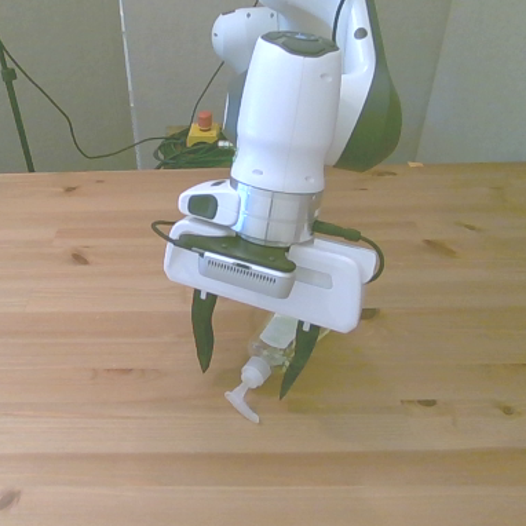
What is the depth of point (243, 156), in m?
0.485
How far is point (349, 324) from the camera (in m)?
0.490
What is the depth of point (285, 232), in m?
0.478
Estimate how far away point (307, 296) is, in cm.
50.1
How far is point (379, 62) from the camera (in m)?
0.566
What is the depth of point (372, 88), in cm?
53.8
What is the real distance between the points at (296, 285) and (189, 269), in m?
0.111
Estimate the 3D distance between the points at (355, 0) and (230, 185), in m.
0.267
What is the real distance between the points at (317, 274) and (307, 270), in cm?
0.9
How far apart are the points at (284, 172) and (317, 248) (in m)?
0.079
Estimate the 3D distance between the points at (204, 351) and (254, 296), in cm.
9.4
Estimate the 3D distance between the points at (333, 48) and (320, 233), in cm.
16.3
